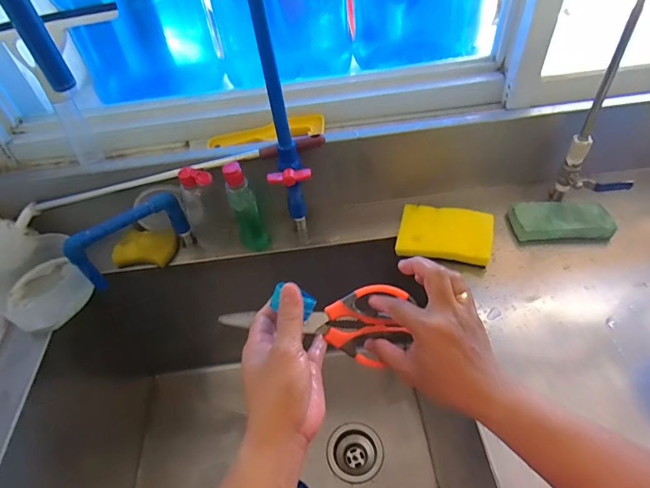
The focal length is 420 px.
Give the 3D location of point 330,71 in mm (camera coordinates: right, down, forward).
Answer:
(11, -352, 862)

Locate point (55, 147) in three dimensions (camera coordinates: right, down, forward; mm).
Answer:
(-478, -172, 750)

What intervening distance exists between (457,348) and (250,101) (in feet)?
1.920

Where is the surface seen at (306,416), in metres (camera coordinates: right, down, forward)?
(-0.015, 0.140, 0.341)

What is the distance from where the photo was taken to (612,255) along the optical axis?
0.665 meters

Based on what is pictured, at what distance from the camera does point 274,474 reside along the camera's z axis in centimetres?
31.0

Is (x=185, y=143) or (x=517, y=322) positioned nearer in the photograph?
(x=517, y=322)

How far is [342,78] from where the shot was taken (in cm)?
85.2

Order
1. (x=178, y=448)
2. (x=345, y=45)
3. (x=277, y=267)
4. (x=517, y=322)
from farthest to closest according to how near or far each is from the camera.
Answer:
1. (x=277, y=267)
2. (x=178, y=448)
3. (x=345, y=45)
4. (x=517, y=322)

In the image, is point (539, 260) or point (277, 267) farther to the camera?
point (277, 267)

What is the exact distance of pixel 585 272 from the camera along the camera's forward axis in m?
0.655

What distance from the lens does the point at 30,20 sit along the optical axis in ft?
1.055

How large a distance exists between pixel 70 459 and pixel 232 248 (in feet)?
1.512

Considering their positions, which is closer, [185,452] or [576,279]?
[576,279]

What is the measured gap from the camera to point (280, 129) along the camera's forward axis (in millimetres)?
610

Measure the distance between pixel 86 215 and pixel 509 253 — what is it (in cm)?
73.4

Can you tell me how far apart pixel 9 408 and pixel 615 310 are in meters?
0.864

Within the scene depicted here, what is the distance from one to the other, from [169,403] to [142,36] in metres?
0.884

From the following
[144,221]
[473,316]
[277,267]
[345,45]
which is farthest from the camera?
[277,267]

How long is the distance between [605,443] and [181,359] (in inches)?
38.65

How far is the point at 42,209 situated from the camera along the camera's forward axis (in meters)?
0.721

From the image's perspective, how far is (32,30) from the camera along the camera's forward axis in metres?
0.325

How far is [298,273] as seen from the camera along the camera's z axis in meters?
1.228
